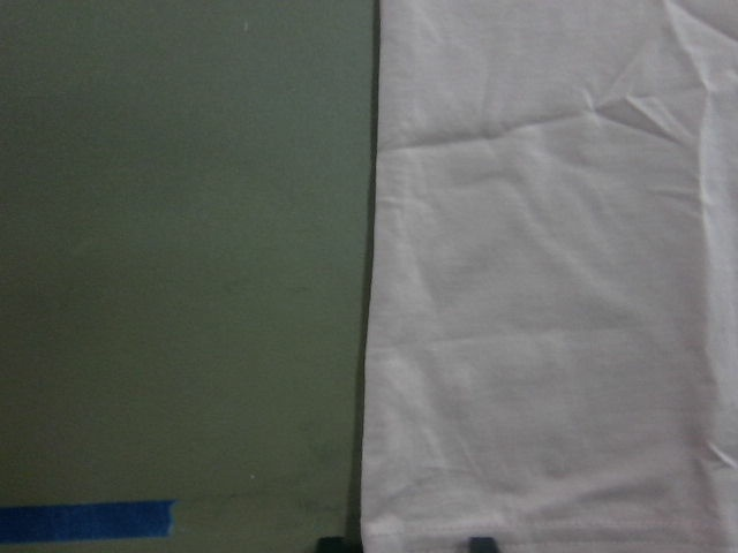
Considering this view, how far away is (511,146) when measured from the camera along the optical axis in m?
0.169

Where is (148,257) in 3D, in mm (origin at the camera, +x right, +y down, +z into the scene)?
(-65, -7, 158)

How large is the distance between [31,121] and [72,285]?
5.0cm

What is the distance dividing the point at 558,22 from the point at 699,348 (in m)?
0.114

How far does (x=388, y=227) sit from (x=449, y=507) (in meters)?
0.086

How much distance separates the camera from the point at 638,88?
17.3 cm

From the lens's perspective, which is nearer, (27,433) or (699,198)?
(27,433)

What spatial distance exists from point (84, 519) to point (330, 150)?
12.8 centimetres

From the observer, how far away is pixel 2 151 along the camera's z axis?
15.7 centimetres

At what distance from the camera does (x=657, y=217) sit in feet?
0.563

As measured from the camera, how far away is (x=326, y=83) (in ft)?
0.543

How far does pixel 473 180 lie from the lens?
0.550 feet

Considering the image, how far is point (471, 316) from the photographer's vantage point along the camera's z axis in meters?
0.165

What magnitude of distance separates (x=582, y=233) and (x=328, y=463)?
10.6cm

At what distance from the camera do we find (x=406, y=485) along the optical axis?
160 mm

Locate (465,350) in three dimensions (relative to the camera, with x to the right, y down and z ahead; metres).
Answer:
(0.029, 0.022, 0.164)

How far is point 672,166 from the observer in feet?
0.567

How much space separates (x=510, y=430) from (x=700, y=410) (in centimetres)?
6.3

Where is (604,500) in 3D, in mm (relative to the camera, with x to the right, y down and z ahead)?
(72, 68, 164)
